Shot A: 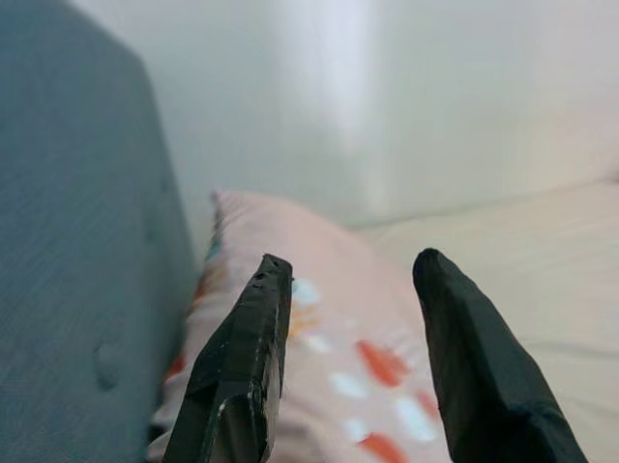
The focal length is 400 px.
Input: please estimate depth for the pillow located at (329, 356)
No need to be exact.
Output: 242 millimetres
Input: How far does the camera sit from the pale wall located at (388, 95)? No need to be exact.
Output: 865 millimetres
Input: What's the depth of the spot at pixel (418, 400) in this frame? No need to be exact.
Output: 246 millimetres
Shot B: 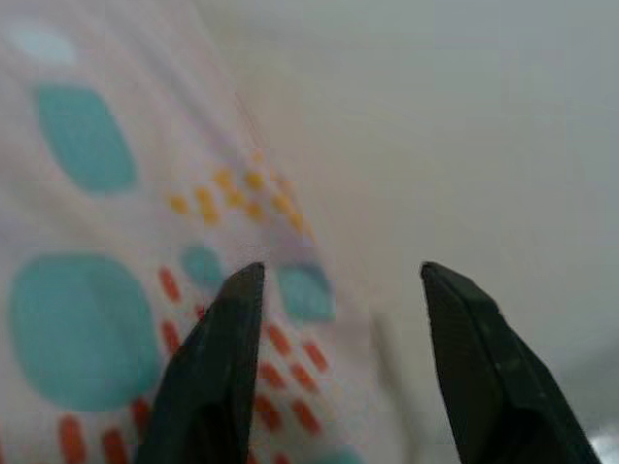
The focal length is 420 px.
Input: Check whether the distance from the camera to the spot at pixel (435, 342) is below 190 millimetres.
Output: yes
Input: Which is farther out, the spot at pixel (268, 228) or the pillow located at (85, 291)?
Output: the spot at pixel (268, 228)
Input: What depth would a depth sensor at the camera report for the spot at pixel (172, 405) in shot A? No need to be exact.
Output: 243 millimetres
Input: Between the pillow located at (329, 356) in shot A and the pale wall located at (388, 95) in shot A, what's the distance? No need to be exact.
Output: 745 millimetres
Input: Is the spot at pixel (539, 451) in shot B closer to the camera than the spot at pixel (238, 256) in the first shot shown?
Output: yes
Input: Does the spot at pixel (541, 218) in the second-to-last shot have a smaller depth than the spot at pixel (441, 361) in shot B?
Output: no
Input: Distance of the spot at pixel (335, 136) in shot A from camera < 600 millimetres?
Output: no
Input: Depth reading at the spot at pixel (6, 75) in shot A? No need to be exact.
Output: 166 millimetres
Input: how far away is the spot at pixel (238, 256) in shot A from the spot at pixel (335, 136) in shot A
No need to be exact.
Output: 564 millimetres
